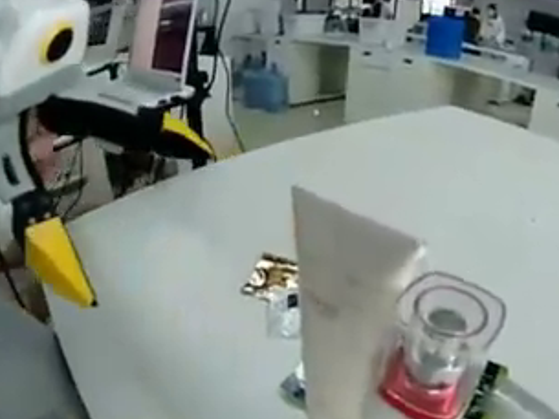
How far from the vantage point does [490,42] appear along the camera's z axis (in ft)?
13.856

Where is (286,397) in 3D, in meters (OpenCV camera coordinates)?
(0.001, 0.143, 0.271)

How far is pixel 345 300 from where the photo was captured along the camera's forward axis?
0.153m

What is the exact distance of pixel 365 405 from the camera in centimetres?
16.3

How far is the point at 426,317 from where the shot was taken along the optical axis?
12.7 centimetres

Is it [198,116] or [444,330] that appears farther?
[198,116]

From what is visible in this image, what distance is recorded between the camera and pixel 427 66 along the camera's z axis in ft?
7.991

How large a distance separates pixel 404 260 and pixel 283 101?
11.614ft

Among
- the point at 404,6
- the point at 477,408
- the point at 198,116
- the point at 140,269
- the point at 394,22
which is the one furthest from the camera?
the point at 404,6

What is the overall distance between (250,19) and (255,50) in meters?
0.505

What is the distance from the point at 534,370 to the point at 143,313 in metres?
0.376

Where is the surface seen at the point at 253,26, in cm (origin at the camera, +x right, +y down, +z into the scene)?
(-39.2, -210.4, 410.5)

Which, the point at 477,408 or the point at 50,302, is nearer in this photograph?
the point at 477,408

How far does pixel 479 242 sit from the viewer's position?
438 millimetres

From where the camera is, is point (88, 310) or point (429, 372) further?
point (88, 310)

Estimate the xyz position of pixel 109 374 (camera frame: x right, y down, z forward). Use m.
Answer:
(-0.160, 0.136, 0.299)

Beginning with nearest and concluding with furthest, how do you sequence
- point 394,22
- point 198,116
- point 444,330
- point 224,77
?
point 444,330 → point 198,116 → point 224,77 → point 394,22

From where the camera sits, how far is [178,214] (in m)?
0.536

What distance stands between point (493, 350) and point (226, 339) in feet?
0.798

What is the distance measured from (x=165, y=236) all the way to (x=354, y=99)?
2.805m

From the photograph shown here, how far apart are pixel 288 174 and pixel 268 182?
0.131ft

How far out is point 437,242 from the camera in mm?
443

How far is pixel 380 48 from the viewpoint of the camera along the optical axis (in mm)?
2722
